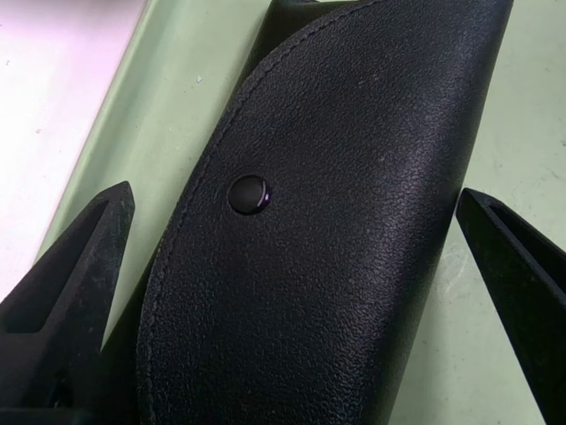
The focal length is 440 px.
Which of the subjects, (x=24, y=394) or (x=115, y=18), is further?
(x=115, y=18)

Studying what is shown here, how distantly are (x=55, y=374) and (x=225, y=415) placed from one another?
0.035 m

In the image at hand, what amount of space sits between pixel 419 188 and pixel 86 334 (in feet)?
0.258

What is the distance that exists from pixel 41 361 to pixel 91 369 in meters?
0.021

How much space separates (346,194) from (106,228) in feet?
0.181

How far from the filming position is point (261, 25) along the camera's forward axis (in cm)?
14.7

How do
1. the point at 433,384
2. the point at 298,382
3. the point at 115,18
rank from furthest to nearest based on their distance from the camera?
the point at 115,18 > the point at 433,384 > the point at 298,382

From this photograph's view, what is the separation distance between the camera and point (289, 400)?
8.9 cm

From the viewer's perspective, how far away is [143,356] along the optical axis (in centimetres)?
9.1

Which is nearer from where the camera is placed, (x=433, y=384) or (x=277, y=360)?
(x=277, y=360)

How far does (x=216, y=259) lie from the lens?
98 millimetres

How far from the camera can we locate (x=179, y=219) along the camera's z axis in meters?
0.103

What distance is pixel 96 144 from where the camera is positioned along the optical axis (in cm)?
13.3

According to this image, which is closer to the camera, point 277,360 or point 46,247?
point 277,360

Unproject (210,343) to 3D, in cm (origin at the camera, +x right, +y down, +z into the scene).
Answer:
(-1.5, 2.8, 9.2)

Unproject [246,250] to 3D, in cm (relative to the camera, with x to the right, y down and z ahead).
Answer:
(-0.8, 0.9, 9.8)

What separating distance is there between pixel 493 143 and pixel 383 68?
0.221 ft

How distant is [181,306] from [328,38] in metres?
0.077

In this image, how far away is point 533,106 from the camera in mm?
162

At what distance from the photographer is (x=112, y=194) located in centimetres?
10.9

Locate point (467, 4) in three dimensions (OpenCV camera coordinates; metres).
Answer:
(0.049, -0.056, 0.118)

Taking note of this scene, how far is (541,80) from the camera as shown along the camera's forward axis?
6.52 inches

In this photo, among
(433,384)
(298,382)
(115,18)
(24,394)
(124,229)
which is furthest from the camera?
(115,18)
